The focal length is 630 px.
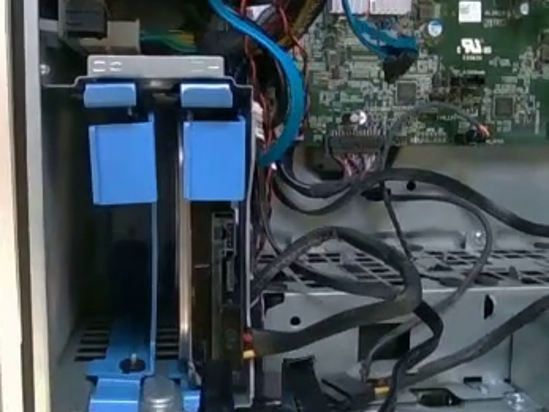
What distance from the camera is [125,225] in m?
0.346

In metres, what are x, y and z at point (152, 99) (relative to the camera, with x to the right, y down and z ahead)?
(-0.042, -0.036, 0.210)

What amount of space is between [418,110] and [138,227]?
0.554 feet

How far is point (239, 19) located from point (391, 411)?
16.8 cm

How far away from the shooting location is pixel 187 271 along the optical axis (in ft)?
0.709

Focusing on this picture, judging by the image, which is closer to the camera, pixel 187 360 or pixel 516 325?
pixel 187 360

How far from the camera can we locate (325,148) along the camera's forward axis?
1.146 feet

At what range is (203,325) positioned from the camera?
0.218 m

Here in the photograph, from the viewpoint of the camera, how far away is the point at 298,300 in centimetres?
27.7

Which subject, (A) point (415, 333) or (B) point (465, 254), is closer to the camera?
(A) point (415, 333)

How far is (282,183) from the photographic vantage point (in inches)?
14.03

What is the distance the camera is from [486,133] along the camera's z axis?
0.358m

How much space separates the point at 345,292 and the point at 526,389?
0.293 ft

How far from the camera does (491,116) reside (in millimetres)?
371

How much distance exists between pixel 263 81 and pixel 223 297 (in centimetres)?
10.5

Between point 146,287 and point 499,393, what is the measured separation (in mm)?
184

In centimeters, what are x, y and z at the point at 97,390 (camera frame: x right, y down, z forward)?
(-6.0, 6.3, 20.9)

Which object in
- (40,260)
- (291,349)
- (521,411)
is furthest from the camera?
(521,411)

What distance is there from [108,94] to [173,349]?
107 millimetres

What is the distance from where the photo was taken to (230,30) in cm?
28.0

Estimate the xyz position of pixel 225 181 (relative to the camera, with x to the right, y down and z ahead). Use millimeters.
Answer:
(-17, -8, 208)

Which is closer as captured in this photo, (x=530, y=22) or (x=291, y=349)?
(x=291, y=349)

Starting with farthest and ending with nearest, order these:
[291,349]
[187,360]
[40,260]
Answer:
[291,349] → [187,360] → [40,260]
